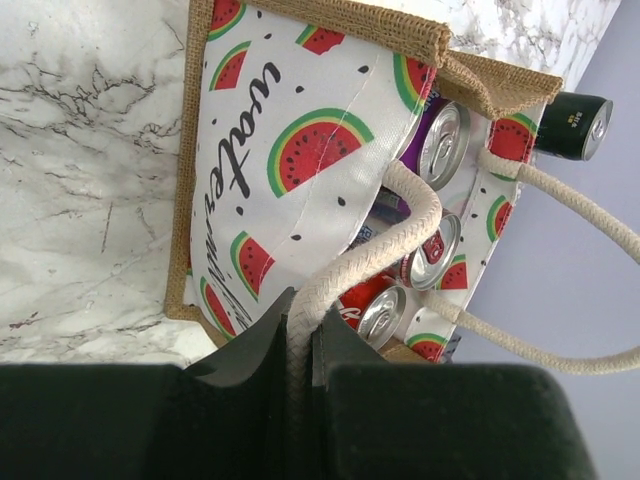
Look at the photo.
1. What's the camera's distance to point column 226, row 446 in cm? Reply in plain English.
Close to 4.7cm.
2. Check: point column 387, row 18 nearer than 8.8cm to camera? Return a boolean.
False
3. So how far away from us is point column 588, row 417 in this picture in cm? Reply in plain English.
The depth is 67.7cm.
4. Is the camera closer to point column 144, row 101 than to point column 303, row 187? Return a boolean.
False
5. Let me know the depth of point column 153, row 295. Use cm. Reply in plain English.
Approximately 27.1cm.
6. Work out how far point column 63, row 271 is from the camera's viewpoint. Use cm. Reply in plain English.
22.2cm.
